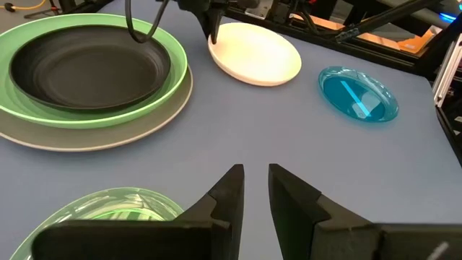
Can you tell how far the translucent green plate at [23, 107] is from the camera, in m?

In this image, the depth of the translucent green plate at [23, 107] is roughly 0.269 metres.

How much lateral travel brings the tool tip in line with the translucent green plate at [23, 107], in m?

In the left-right direction, the translucent green plate at [23, 107] is displaced from the claw by 0.255 metres left.

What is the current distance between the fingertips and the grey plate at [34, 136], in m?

From the end effector fingertips to the grey plate at [34, 136] it is 0.270 metres.

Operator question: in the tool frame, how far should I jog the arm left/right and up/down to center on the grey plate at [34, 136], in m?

The alignment correction needed for the grey plate at [34, 136] in the gripper frame is 0.229 metres left and 0.035 metres down.

